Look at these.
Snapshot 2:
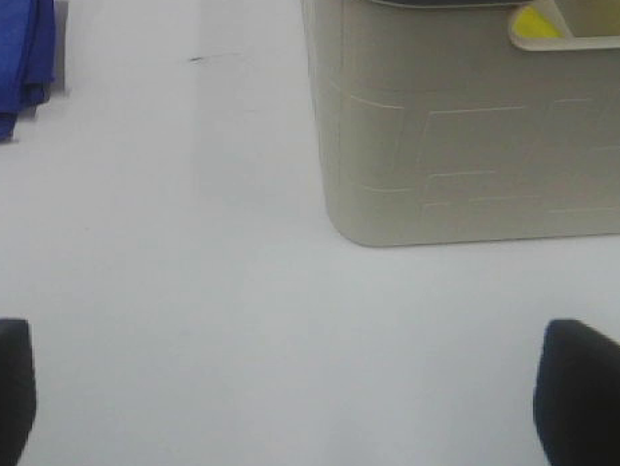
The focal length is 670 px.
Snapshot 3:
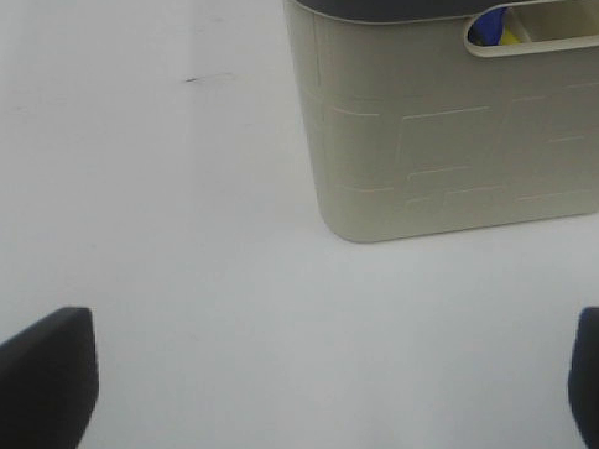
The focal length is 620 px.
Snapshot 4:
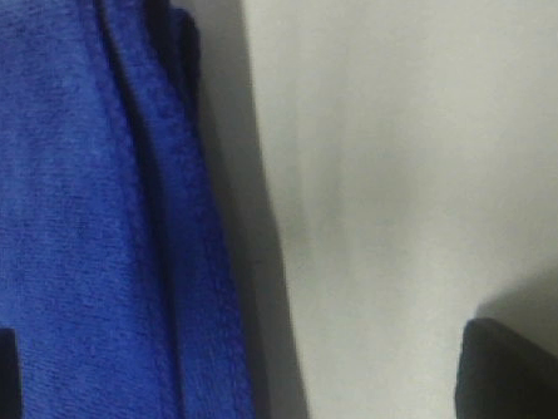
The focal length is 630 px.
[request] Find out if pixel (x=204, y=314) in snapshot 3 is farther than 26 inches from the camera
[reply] no
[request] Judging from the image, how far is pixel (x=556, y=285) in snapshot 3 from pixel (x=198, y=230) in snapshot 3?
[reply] The Euclidean distance from pixel (x=556, y=285) in snapshot 3 to pixel (x=198, y=230) in snapshot 3 measures 10 inches.
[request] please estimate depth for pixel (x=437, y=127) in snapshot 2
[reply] The camera's distance to pixel (x=437, y=127) in snapshot 2 comes out to 13 inches.
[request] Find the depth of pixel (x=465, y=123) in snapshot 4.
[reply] The camera is separated from pixel (x=465, y=123) in snapshot 4 by 5 inches.
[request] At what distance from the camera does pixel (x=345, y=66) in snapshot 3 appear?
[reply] Looking through the camera, pixel (x=345, y=66) in snapshot 3 is about 12 inches away.
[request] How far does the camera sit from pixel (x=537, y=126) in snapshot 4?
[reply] The estimated depth of pixel (x=537, y=126) in snapshot 4 from the camera is 5 inches.
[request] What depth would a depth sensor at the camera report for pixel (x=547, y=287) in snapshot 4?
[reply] Pixel (x=547, y=287) in snapshot 4 has a depth from the camera of 5 inches.
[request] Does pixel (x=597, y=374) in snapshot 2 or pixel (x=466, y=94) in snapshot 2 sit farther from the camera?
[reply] Between pixel (x=466, y=94) in snapshot 2 and pixel (x=597, y=374) in snapshot 2, the one that lies farther from the camera is pixel (x=466, y=94) in snapshot 2.
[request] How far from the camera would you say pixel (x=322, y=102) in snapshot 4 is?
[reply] Along the camera's viewing axis, pixel (x=322, y=102) in snapshot 4 is 6 inches out.
